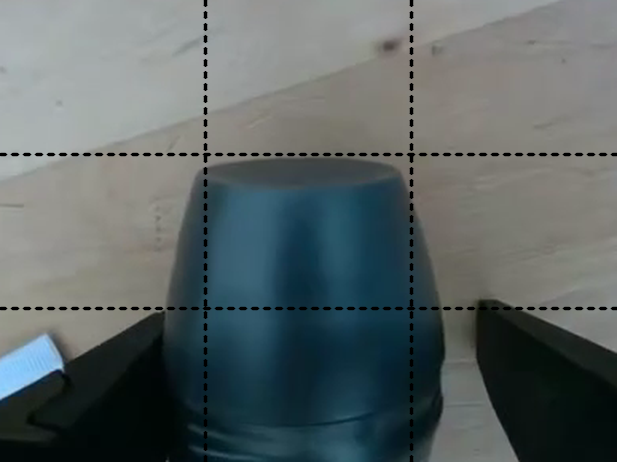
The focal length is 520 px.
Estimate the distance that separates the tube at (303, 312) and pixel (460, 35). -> 5.1 cm
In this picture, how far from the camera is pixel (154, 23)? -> 8.8 cm
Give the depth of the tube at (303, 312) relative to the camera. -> 7.3 cm
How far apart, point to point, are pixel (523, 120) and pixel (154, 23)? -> 6.5 cm
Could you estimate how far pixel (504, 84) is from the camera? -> 8.5 cm
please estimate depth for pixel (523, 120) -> 8.6 cm
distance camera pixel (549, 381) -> 8.3 cm
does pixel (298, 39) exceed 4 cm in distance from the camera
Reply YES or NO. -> YES
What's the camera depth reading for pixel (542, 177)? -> 8.8 cm
